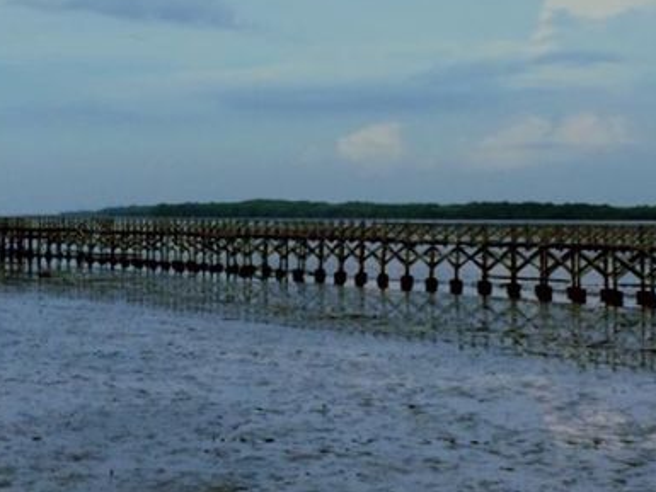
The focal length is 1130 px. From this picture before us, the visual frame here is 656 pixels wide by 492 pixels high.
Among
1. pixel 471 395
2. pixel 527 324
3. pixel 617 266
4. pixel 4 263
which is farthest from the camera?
pixel 4 263

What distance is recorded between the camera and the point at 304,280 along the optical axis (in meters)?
56.2

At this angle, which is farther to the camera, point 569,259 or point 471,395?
point 569,259

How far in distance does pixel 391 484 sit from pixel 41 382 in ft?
34.8

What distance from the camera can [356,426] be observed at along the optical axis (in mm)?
18776

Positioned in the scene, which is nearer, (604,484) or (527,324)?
(604,484)

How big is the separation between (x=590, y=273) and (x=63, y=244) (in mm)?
32222

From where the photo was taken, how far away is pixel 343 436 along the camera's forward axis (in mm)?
17993

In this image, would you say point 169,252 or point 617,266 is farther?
point 169,252

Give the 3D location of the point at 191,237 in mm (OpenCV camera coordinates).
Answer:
(-7485, -466, 61579)

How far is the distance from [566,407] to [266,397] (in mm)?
5459

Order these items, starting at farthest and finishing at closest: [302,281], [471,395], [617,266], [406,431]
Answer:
1. [302,281]
2. [617,266]
3. [471,395]
4. [406,431]

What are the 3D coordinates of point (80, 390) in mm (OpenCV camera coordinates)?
(-4827, 2816, 22038)

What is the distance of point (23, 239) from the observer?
7179 centimetres

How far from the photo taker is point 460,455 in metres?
16.7

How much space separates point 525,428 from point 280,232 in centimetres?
3693

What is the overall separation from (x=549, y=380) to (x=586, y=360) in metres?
3.74

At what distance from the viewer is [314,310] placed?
40403 millimetres

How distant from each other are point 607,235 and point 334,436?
2807 centimetres

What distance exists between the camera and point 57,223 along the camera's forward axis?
70004 mm

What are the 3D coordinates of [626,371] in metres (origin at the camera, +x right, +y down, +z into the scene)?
(6.47, 2.72, 25.48)

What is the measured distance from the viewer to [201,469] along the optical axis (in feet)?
51.3

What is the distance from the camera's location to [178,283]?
53.7 metres
